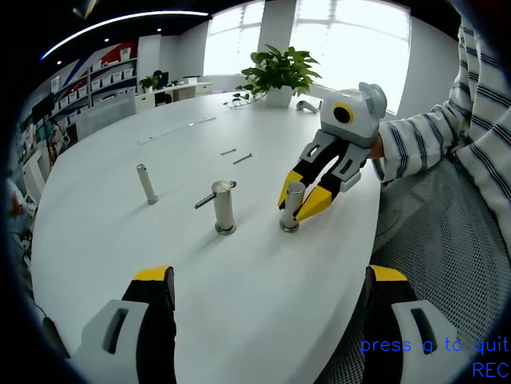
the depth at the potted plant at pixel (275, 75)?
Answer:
67.1 centimetres
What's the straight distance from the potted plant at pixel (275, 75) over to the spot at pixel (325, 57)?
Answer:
190.7 centimetres
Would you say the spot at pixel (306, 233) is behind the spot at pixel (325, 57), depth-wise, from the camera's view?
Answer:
no
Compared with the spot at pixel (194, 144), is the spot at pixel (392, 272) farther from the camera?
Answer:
no
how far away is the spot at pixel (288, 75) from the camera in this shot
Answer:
67.0 centimetres
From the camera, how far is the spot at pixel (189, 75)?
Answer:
326.8 centimetres
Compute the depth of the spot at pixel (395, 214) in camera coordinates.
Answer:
27.0 centimetres
